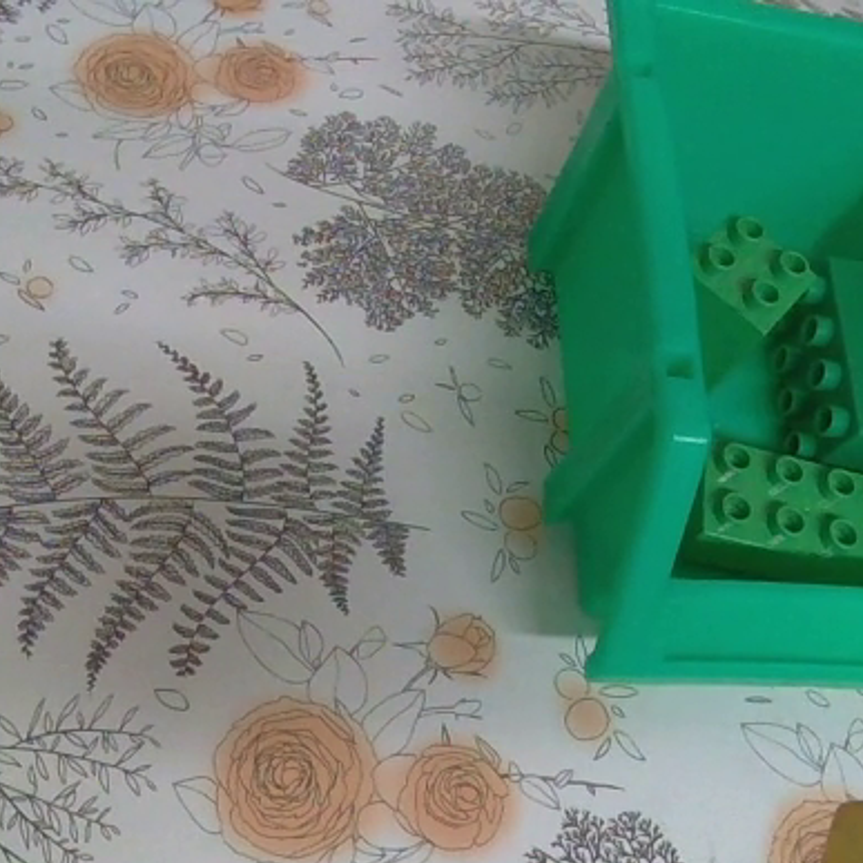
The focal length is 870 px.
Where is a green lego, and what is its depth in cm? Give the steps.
Location: (841, 395)
Edge pixels: (823, 298), (856, 466)
Size in pixels = √((856 - 823)² + (466 - 298)²) = 171 px
Actual size ≈ 5.4 cm
Depth = focal length × actual size / size in pixels = 870 × 5.4 / 171 = 27.5 cm
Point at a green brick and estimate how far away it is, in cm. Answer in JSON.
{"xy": [777, 514], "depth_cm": 23.8}
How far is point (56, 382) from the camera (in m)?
0.246
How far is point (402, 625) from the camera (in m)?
0.236
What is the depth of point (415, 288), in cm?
28.0
